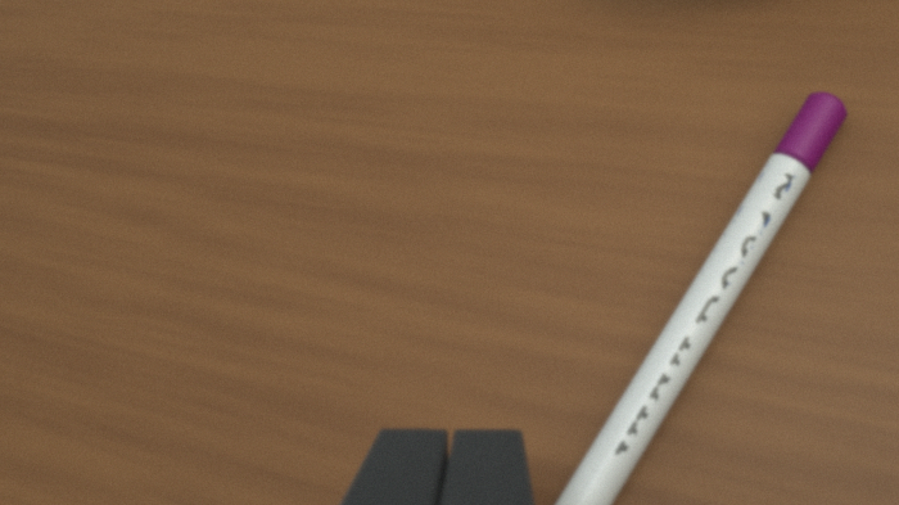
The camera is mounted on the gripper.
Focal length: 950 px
jaw alignment to the pen	Right 37 mm, then up 18 mm
gripper-closest of point (314, 330) and point (139, 59)	Point (314, 330)
fingers to the pen forward along the tool axis	23 mm
